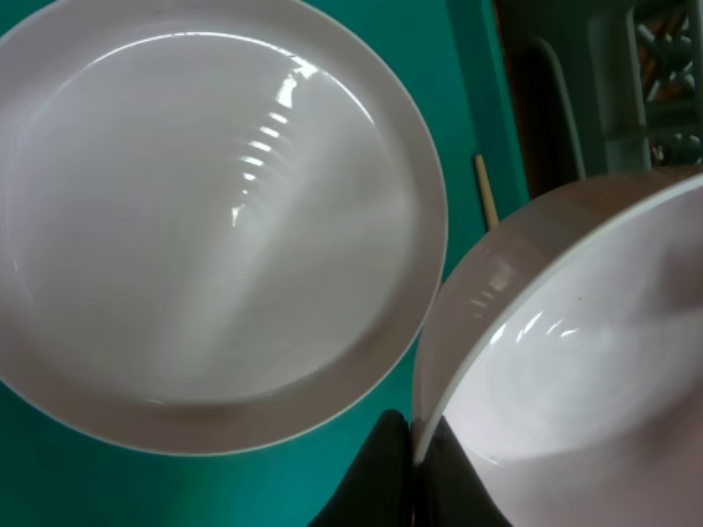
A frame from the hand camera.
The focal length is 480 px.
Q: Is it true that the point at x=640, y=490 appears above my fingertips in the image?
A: no
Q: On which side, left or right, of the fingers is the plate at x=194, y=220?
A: left
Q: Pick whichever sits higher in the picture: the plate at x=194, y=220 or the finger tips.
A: the plate at x=194, y=220
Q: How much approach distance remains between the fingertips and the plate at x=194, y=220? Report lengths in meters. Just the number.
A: 0.118
